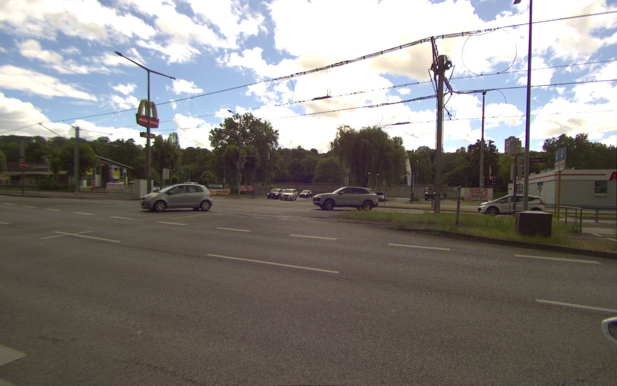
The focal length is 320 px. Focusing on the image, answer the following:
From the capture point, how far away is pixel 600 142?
2739 inches

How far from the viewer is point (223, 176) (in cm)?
5777

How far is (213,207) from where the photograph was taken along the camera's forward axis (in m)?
18.7

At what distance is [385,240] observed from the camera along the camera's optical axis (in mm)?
8917

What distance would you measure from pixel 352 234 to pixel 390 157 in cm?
5300

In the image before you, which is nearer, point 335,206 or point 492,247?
point 492,247

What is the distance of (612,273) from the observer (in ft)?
19.0

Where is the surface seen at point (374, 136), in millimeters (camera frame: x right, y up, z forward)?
(11926, 10610, 59301)

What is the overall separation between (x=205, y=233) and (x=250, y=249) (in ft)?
8.98

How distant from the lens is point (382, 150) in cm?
6032

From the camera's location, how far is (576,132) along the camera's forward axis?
71836 millimetres

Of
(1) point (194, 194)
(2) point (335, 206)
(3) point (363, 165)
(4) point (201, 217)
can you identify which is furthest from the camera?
(3) point (363, 165)

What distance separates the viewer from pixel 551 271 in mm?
5912

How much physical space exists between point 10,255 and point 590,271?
1119 cm

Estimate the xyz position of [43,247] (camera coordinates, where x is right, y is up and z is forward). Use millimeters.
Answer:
(-5969, -1113, 7066)

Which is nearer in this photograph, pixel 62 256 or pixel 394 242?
pixel 62 256

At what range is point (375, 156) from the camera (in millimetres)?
59966

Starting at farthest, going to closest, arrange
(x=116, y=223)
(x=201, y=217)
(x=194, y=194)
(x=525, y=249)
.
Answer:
(x=194, y=194) > (x=201, y=217) > (x=116, y=223) > (x=525, y=249)

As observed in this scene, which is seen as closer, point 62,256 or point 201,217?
point 62,256

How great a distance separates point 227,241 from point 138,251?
2.09 metres

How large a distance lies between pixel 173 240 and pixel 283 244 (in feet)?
9.72

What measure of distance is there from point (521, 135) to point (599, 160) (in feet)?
276

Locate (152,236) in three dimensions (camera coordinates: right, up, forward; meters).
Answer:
(-4.46, -1.10, 8.89)
